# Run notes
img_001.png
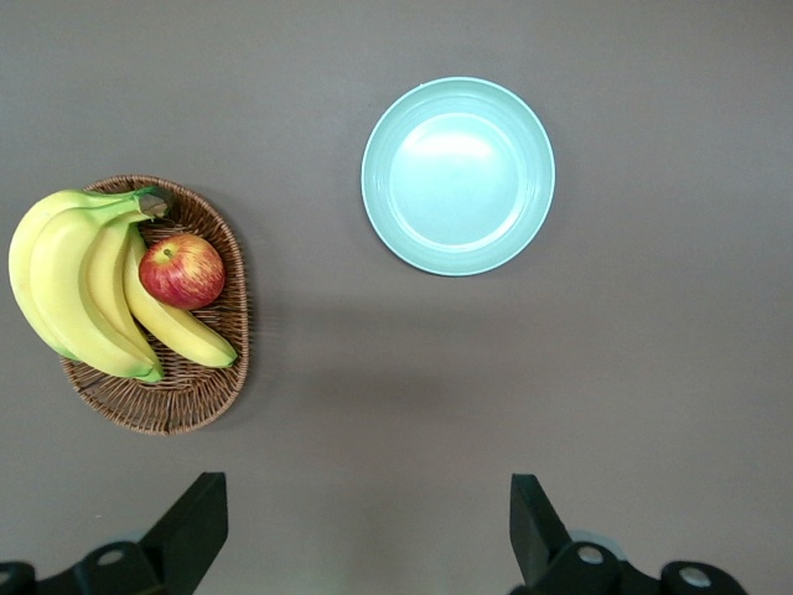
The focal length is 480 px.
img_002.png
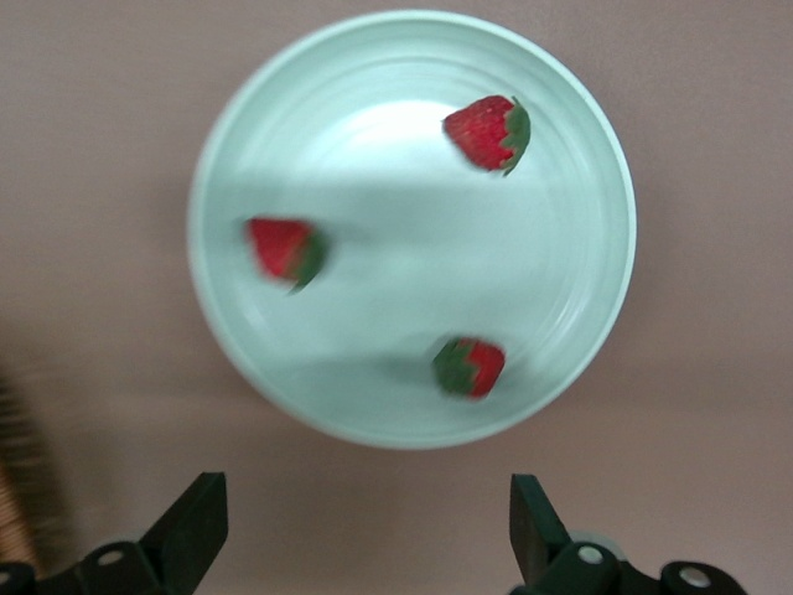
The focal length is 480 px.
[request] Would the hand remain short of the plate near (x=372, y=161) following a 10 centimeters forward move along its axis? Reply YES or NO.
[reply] NO
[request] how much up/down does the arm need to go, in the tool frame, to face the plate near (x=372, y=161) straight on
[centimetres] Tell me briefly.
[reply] Target offset 12.2 centimeters up.
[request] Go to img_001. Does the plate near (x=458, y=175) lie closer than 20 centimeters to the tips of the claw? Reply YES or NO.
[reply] NO
